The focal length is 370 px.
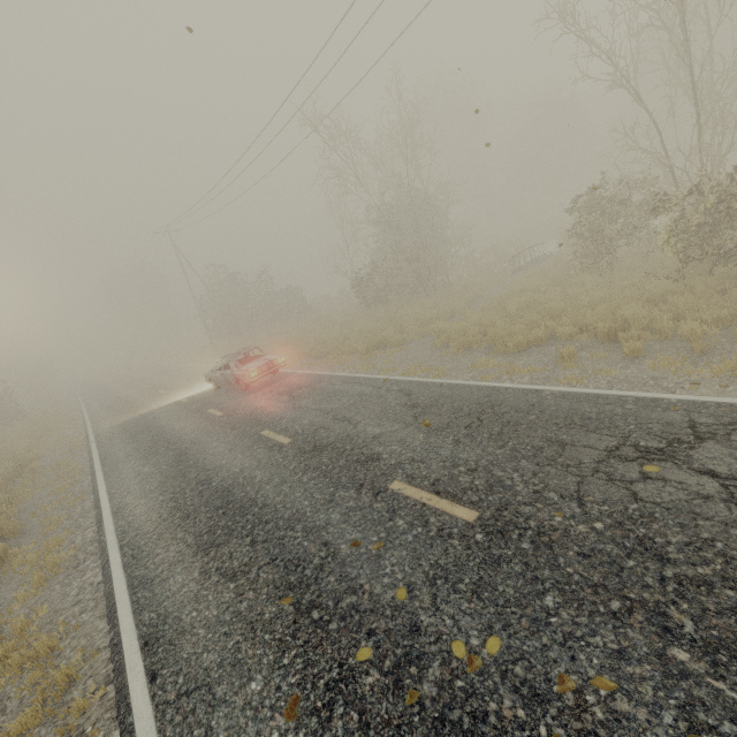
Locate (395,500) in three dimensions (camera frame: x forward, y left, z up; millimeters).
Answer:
(5199, -382, -1860)

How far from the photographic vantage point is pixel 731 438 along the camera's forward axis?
4.38 meters

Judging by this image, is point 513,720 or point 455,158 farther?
point 455,158

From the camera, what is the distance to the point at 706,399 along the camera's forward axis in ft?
17.3

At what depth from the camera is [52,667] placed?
4758mm

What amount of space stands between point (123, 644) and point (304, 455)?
375 cm

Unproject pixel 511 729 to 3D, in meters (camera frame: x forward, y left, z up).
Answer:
(2.54, -0.99, -2.49)

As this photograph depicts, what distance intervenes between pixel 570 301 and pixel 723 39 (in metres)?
28.8

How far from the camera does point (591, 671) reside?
2682mm

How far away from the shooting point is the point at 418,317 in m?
17.7

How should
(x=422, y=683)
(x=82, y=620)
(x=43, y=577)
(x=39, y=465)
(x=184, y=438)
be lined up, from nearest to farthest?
(x=422, y=683) < (x=82, y=620) < (x=43, y=577) < (x=184, y=438) < (x=39, y=465)

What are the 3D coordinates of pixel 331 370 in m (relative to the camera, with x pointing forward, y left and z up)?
(14.10, 1.43, -0.07)

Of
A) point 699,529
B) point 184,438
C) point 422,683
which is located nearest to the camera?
point 422,683

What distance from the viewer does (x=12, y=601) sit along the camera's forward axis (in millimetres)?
6465

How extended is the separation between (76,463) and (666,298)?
19.6 m

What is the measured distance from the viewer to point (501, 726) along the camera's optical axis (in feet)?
8.44

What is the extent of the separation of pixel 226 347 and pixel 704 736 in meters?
32.1

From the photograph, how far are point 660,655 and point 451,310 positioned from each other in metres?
15.6

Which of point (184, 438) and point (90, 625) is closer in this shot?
point (90, 625)

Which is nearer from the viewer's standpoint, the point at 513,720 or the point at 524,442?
the point at 513,720

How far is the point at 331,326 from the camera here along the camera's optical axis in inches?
945

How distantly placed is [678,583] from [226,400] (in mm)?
13513

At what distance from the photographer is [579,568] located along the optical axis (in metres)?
3.42
